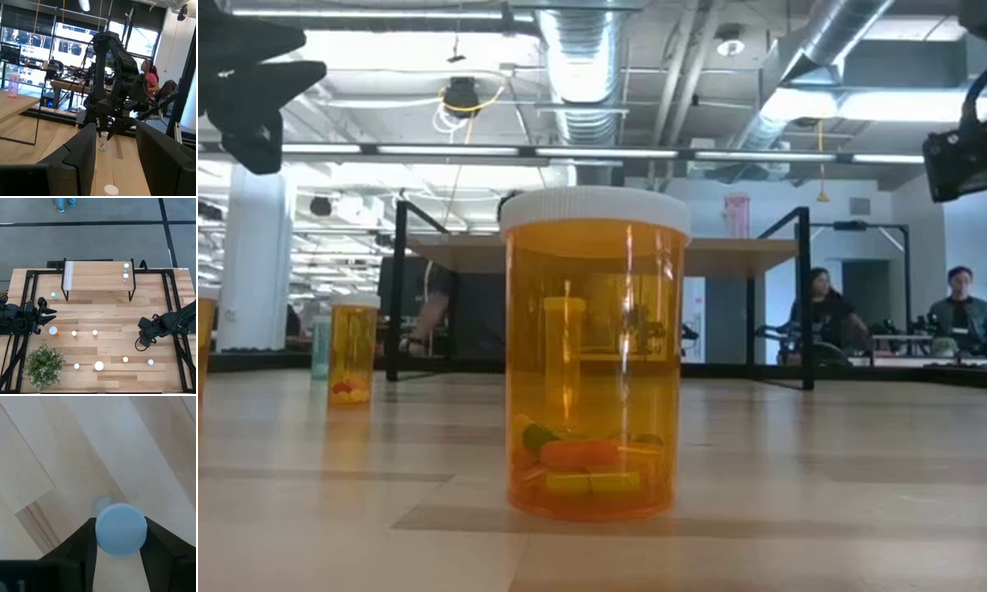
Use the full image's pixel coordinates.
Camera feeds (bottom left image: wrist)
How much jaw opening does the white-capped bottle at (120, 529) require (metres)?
0.026 metres or so.

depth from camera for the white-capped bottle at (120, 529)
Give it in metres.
0.085 metres or so.

